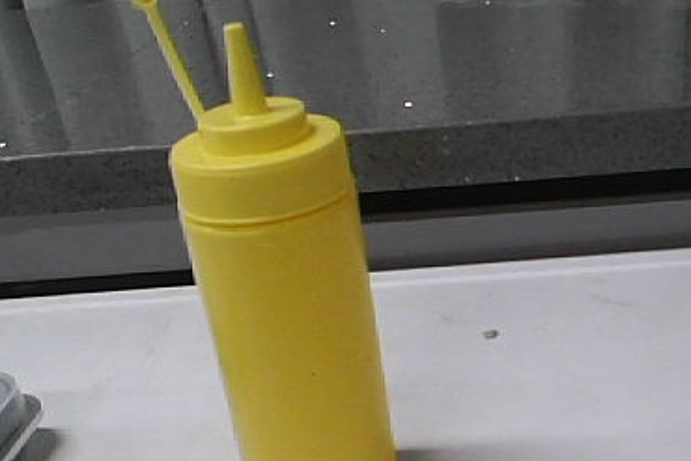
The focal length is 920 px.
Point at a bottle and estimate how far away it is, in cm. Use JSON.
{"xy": [264, 176], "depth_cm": 29.8}
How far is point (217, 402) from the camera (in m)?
0.479
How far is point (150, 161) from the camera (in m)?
0.562
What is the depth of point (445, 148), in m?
0.555
